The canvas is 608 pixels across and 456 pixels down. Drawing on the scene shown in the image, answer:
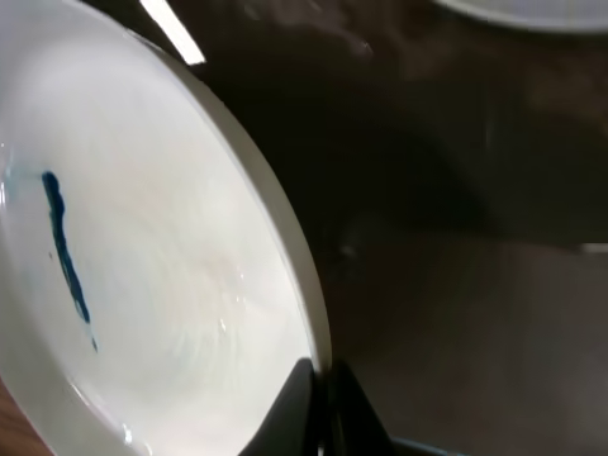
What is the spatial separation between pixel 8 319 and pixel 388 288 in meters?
0.147

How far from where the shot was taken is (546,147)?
12.9 cm

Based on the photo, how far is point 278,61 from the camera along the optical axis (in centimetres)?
15.0

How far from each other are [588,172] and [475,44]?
0.179 ft

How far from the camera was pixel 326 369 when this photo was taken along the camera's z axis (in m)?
0.088

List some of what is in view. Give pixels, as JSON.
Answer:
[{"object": "plate", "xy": [136, 253]}]

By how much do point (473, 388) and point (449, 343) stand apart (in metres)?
0.020

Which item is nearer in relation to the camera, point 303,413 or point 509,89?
point 303,413

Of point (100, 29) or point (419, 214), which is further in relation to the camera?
point (419, 214)

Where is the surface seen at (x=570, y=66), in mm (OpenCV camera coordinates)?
(82, -50, 122)

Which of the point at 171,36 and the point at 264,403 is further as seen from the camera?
the point at 171,36

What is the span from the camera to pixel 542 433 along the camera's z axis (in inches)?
5.92

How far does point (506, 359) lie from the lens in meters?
0.148

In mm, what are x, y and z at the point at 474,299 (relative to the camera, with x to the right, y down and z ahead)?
(62, 26, 147)

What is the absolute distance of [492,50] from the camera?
0.128m

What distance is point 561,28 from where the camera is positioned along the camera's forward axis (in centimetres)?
11.9

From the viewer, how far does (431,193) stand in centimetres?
14.4

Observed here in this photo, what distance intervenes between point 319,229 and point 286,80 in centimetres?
5.7
